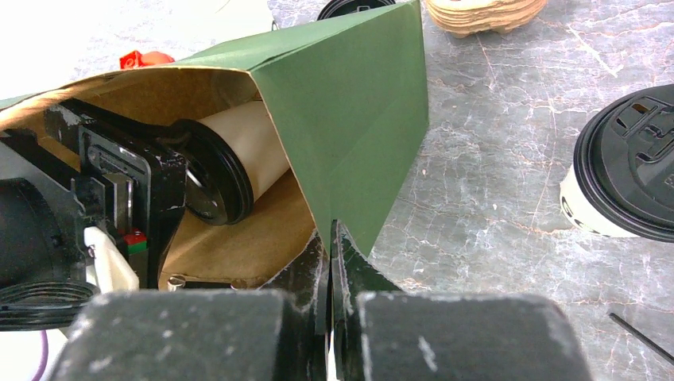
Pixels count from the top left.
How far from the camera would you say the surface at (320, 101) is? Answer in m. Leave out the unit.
0.141

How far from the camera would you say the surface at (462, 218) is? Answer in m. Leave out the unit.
0.321

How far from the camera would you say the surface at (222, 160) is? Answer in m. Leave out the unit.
0.208

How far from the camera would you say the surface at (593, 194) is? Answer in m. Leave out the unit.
0.196

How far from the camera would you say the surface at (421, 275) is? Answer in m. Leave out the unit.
0.322

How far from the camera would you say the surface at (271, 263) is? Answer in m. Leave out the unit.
0.226

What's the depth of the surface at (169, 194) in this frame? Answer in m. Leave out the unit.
0.133

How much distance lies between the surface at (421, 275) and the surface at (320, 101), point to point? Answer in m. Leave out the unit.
0.232

